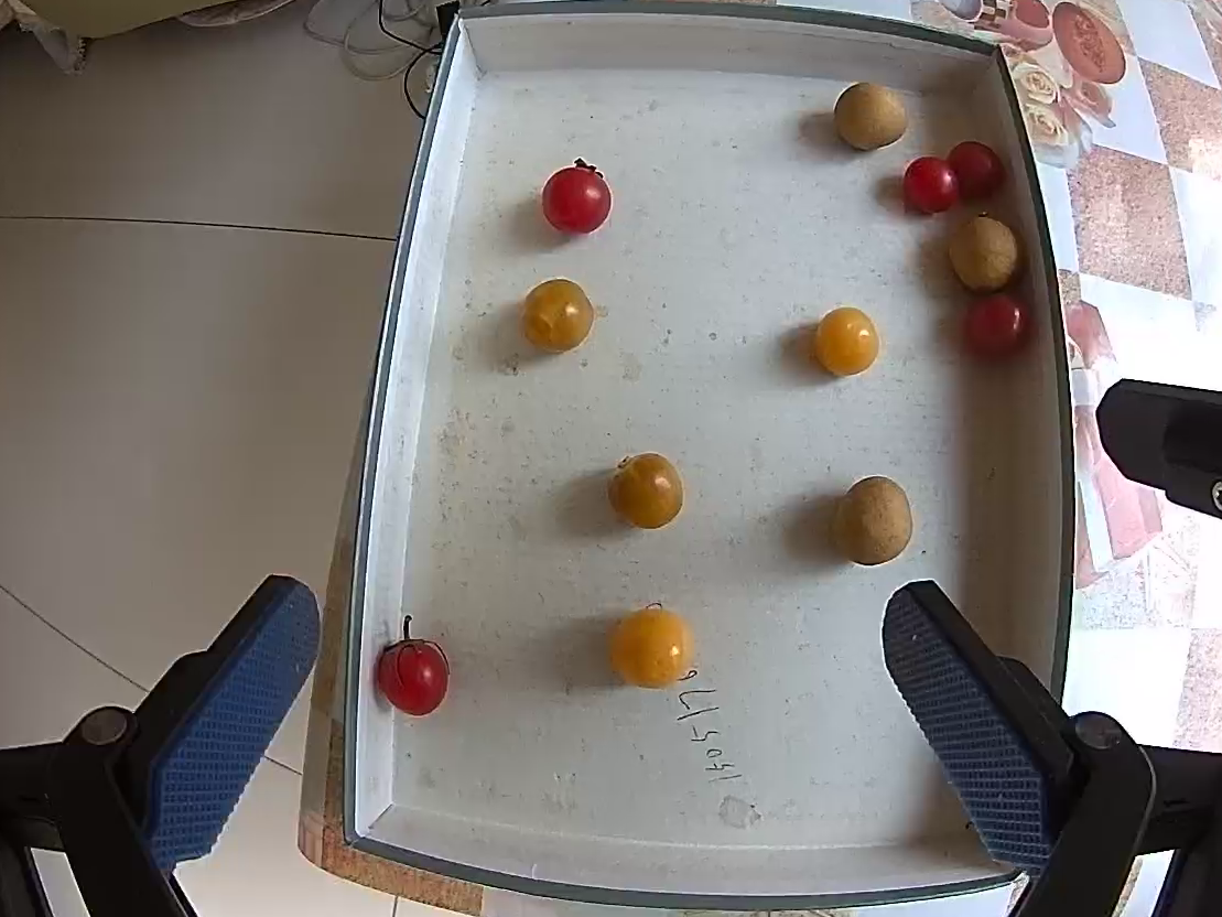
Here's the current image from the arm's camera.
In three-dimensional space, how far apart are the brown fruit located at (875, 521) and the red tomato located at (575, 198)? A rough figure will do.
0.14 metres.
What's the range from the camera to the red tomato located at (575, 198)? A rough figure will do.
0.22 metres.
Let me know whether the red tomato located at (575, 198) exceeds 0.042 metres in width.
No.
